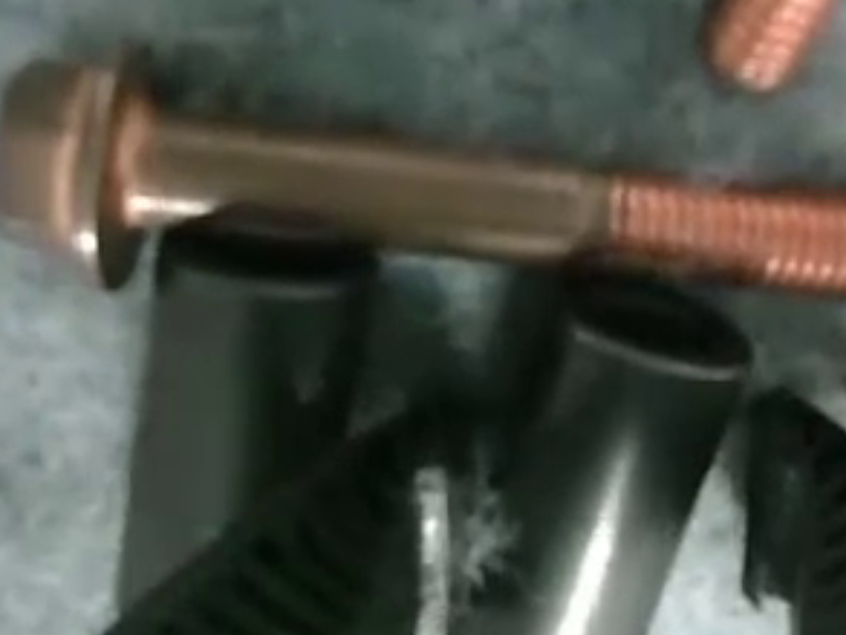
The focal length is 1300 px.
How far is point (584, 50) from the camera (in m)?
0.10
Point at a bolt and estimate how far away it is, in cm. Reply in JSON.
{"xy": [460, 194], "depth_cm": 10.2}
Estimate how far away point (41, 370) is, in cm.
11.1
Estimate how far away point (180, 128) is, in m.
0.10
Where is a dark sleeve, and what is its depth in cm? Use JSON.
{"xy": [599, 512], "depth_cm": 10.4}
